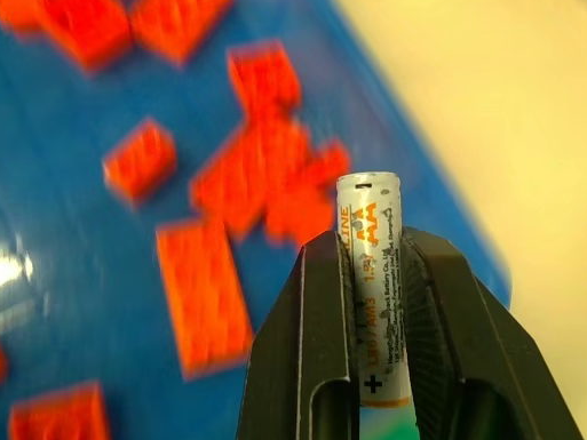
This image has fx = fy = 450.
Which is the closer of the two, the silvery AA battery at (373, 280) or the point at (284, 184)? Answer in a sentence. That would be the silvery AA battery at (373, 280).
What distance is there between the point at (184, 336) and the silvery AA battery at (373, 280)? Roughly is fine. Tell me briefly. Straight line: 0.12 meters.
depth of the point at (53, 353) relative to the point at (396, 279), how much more
Roughly is fine. Answer in a sentence. It's 0.09 meters deeper.
Estimate the camera's range to the point at (165, 286). Roughly is fine. Tell me briefly. Close to 0.19 meters.
Next, the distance between the point at (160, 238) and the point at (396, 279). Roughly is fine. Answer in a sentence. I'd say 0.13 meters.
What depth would a depth sensor at the camera report for the point at (160, 238)? Roughly is fine. Tell me briefly. Roughly 0.20 meters.
So how far away from us is the point at (184, 336) in this picture? Roughly is fine. Tell me briefly. Looks like 0.18 meters.
